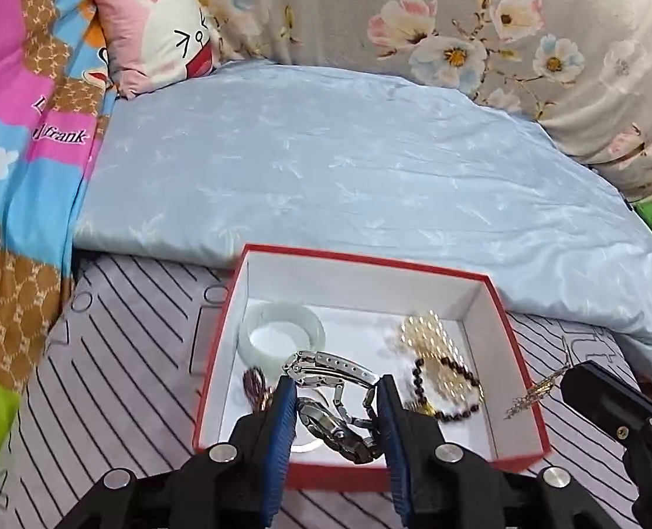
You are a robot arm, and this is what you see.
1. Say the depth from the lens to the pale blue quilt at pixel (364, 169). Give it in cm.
51.0 centimeters
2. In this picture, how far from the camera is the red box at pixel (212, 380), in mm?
212 millimeters
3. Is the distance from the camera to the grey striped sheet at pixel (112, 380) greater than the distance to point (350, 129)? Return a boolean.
false
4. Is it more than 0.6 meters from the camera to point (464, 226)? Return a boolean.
false
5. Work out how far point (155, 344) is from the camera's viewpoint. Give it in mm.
279 millimeters
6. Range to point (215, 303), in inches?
12.8 inches
